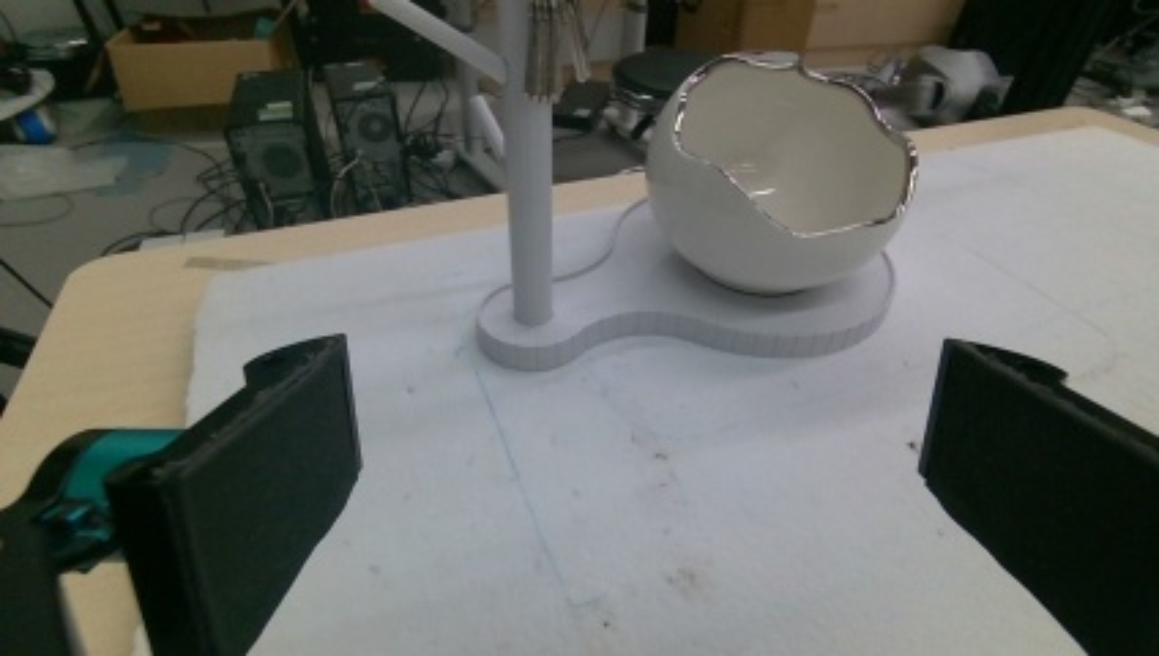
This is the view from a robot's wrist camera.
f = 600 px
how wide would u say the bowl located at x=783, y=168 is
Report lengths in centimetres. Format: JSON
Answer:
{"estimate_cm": 12.6}
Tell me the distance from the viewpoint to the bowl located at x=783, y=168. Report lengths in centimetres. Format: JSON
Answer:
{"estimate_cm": 35.7}
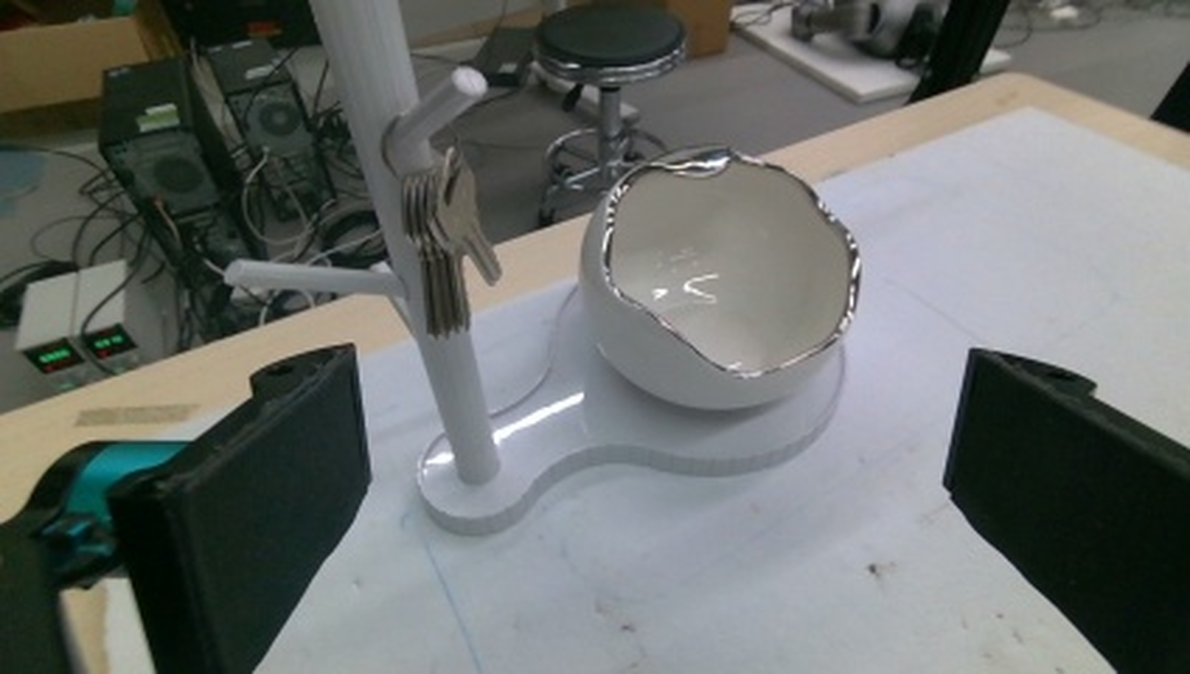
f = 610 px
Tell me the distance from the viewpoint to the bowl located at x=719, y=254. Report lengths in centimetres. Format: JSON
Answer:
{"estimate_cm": 34.7}
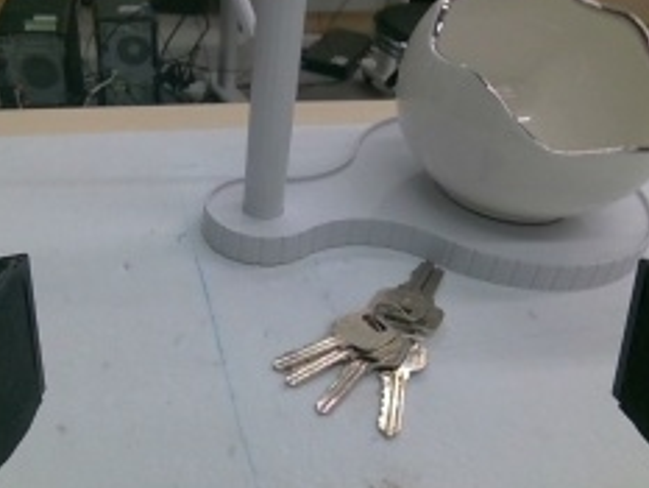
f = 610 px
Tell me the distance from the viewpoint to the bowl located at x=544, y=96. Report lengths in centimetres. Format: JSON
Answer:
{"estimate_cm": 34.3}
